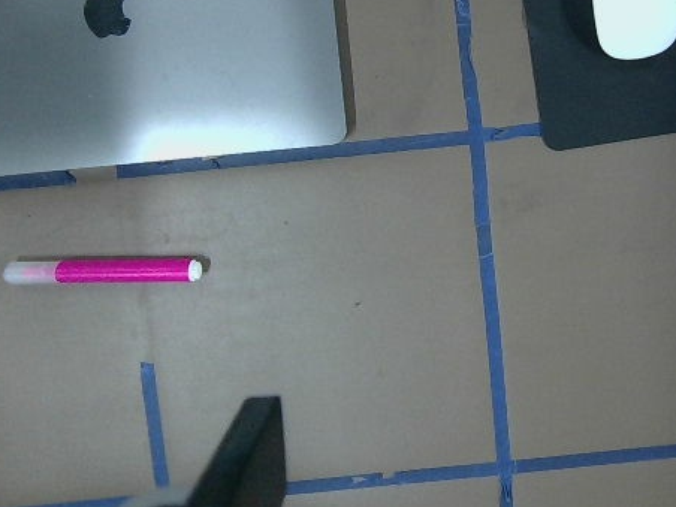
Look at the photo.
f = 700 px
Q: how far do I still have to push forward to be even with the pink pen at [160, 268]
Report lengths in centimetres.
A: Around 31.3 centimeters
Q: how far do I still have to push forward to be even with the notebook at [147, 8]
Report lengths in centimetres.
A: Around 32.6 centimeters
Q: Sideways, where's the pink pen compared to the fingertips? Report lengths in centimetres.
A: Left: 20.3 centimeters
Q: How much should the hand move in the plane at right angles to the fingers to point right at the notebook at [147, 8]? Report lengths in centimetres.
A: Left: 21.0 centimeters, then up: 12.3 centimeters
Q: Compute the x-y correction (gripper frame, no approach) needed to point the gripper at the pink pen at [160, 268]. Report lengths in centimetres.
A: Left: 20.3 centimeters, then down: 5.4 centimeters
